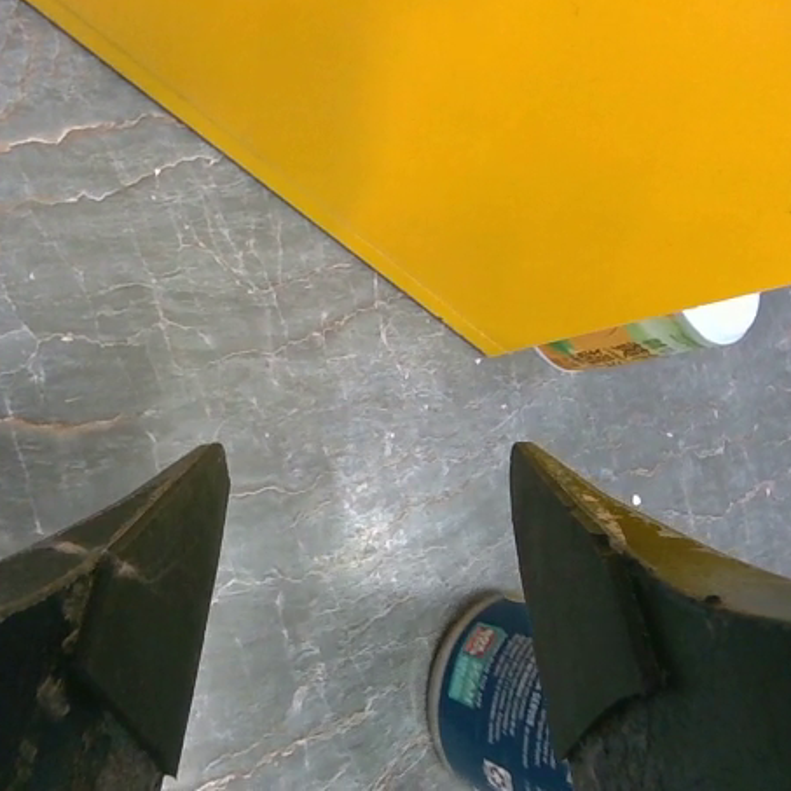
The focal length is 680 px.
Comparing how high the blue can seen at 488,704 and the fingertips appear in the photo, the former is lower.
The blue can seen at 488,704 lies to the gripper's right.
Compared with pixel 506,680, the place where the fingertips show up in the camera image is higher.
